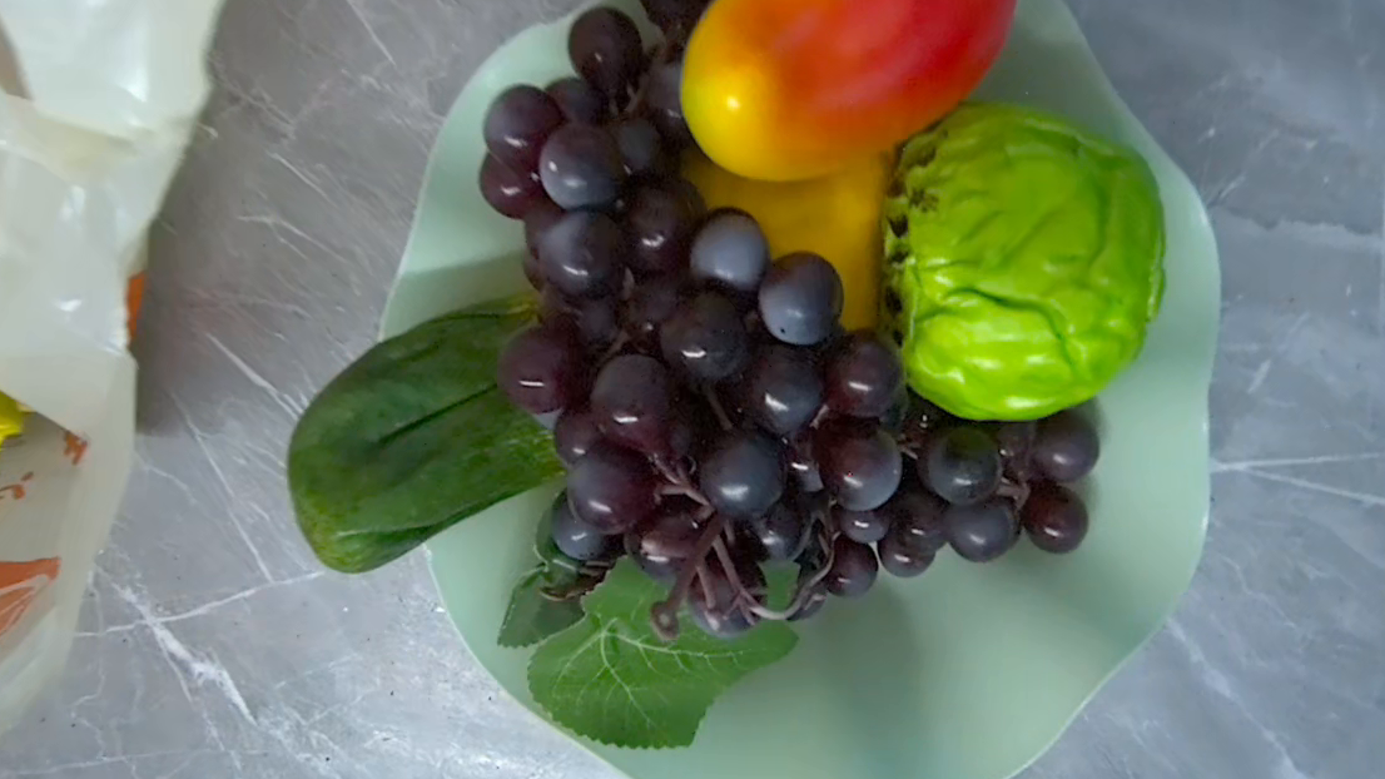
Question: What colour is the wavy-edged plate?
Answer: Pale mint green

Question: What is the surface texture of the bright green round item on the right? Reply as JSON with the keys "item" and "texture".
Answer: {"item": "bright green round item", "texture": "wrinkled"}

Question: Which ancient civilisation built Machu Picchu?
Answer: Machu Picchu was built by the Inca.

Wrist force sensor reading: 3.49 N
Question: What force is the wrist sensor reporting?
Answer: 3.49 N

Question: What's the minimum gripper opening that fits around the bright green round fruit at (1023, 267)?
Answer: ~6.0 centimeters.

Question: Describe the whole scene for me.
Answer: A plate holding fruit and vegetable-like items sits on a grey surface with pale veins. A big bunch of dark grapes lies across the middle, with a red and yellow fruit, a round green item and a long dark green item around it. Part of a whitish plastic bag with orange print shows on the left.

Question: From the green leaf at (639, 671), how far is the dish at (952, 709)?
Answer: ~9.3 centimeters.

